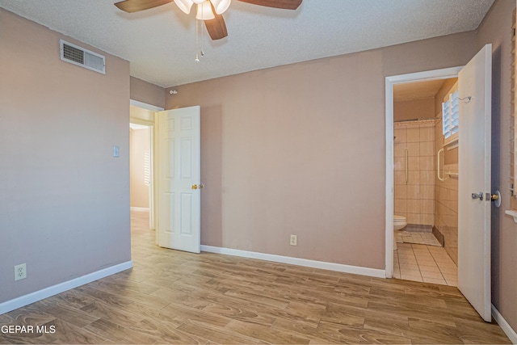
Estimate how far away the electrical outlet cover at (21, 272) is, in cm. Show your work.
Opposite edges: (20, 264), (20, 280)
True span ≈ 13.6 cm
Apparent span = 280 - 264 = 16 px
Focal length ≈ 270 px
Distance from the camera = focal length × true span / apparent span = 270 × 13.6 / 16 = 229.5 cm
